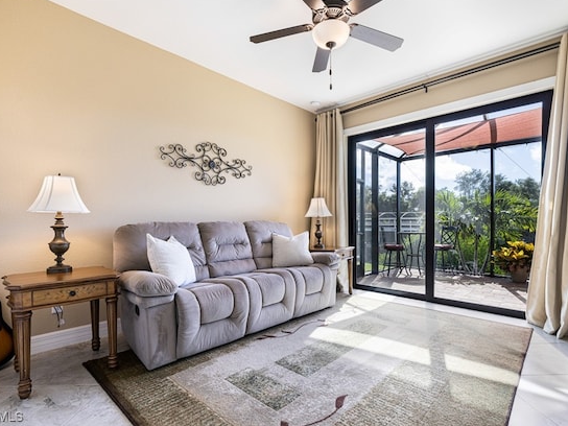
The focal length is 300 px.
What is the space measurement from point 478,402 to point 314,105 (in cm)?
396

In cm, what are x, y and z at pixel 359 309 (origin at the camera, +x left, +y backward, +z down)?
(-85, -337, 108)

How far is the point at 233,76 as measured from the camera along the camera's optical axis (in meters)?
3.62

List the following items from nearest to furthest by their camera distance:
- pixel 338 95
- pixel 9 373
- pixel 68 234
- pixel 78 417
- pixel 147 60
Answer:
1. pixel 78 417
2. pixel 9 373
3. pixel 68 234
4. pixel 147 60
5. pixel 338 95

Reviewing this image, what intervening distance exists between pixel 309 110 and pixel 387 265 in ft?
8.70

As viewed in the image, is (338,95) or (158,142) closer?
(158,142)

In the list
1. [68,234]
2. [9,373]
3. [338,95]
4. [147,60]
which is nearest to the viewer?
[9,373]

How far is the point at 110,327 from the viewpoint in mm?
2074

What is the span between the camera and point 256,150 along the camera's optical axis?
3.96 m

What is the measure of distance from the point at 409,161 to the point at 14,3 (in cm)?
421

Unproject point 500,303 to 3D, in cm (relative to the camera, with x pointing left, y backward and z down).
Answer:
(-239, -328, 99)

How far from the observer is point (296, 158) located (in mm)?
4527

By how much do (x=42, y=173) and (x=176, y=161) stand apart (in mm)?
1123

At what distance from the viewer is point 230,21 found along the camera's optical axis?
259 cm

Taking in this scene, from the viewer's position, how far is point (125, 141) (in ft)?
9.21

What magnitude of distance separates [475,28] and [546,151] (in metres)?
1.35

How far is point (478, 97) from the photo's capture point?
10.7 ft

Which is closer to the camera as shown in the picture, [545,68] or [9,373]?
[9,373]

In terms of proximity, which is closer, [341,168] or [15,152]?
[15,152]

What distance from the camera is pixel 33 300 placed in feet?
5.88

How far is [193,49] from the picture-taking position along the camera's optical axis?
305 centimetres

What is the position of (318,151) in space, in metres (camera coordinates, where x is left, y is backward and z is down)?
(-0.54, -4.60, -0.94)

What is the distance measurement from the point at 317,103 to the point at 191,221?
2553mm
